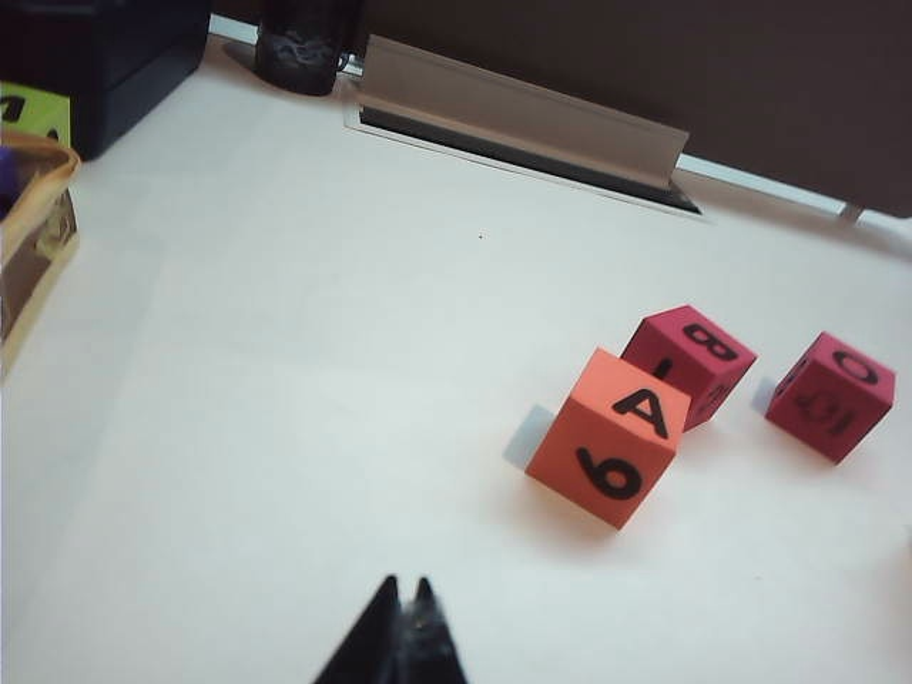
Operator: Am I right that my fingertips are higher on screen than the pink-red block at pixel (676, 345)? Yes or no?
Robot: No.
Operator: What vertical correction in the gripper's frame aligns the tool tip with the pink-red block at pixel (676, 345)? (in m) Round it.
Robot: 0.09 down
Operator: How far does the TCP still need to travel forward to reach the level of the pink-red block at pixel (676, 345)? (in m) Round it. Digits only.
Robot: 0.24
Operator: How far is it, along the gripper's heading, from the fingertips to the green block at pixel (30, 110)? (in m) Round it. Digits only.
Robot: 0.27
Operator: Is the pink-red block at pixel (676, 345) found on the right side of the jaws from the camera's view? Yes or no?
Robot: Yes.
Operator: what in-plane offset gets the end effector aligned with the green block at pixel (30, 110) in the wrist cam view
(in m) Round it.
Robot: 0.21 left, then 0.03 up
